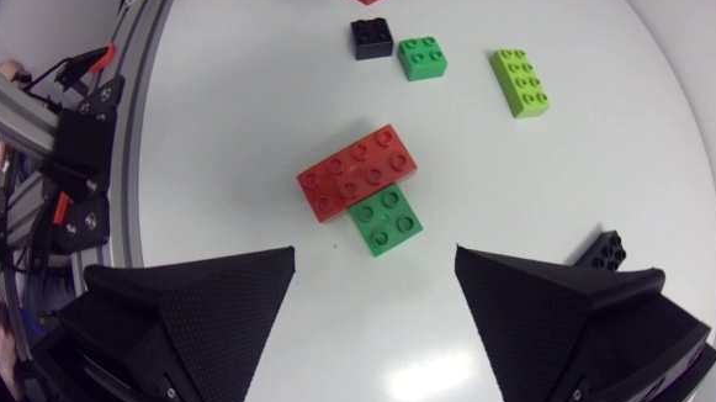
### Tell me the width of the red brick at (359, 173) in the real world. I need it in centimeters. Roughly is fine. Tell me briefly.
Best guess: 3 centimeters.

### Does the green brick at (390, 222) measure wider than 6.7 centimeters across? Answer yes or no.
no

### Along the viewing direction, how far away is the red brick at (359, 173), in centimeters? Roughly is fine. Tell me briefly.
Approximately 16 centimeters.

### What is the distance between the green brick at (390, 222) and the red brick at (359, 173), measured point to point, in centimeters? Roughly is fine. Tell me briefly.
Roughly 3 centimeters in a straight line.

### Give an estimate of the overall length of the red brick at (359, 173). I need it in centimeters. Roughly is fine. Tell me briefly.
Around 6 centimeters, longest side.

